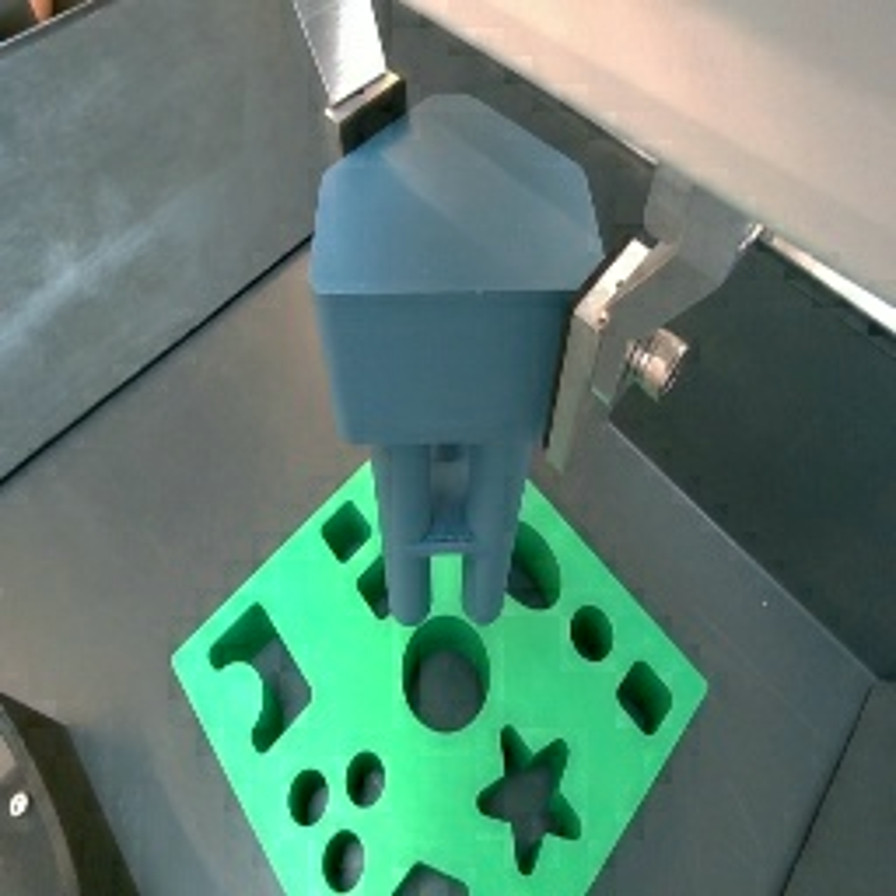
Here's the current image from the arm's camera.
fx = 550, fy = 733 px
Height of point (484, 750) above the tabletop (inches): 1.9
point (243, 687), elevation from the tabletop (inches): 1.9
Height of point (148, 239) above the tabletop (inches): 2.1
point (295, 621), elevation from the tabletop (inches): 1.9
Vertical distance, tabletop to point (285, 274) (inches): 0.0
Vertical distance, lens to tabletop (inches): 14.7
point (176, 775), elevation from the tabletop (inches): 0.0
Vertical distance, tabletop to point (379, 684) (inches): 1.9
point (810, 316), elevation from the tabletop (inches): 6.0
